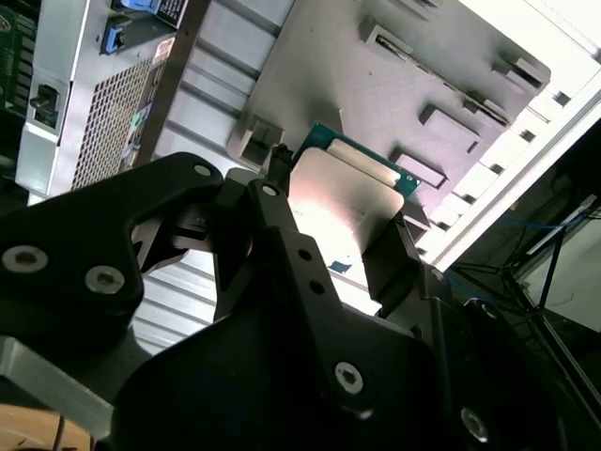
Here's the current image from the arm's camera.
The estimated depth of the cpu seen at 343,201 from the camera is 15.0 cm.
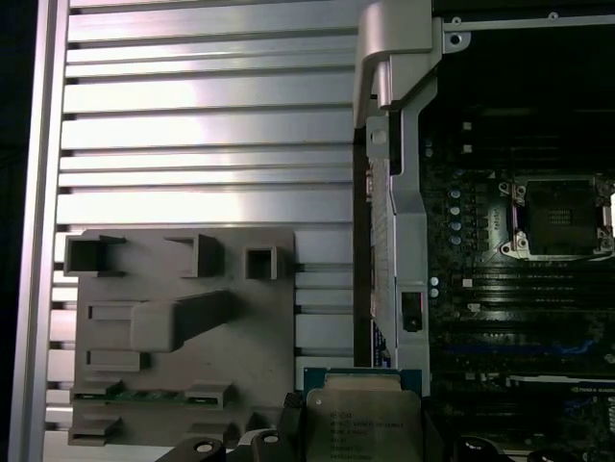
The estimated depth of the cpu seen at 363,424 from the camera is 12.8 cm.
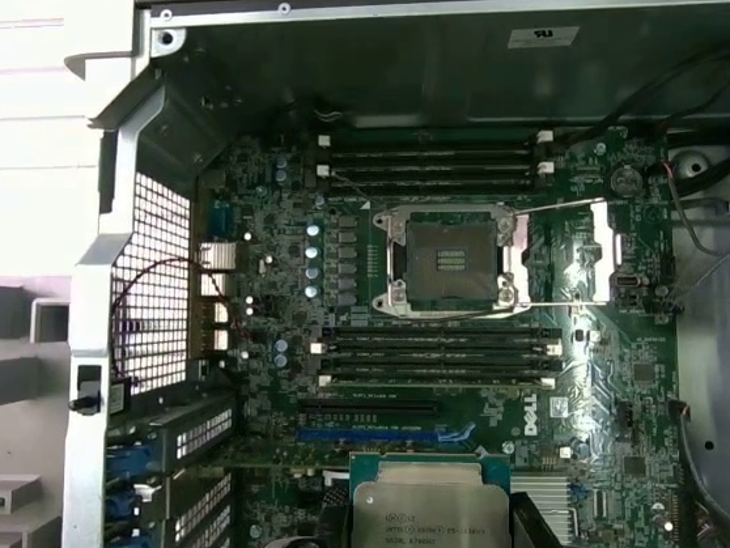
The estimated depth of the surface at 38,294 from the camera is 37.7 cm.
